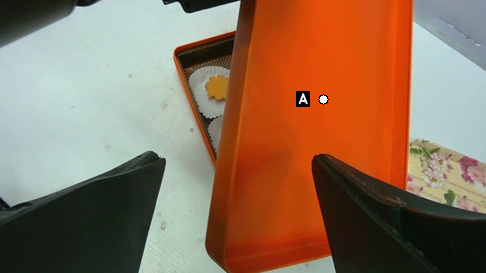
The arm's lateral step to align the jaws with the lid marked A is 0.06 metres right.
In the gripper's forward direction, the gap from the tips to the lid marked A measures 0.06 metres.
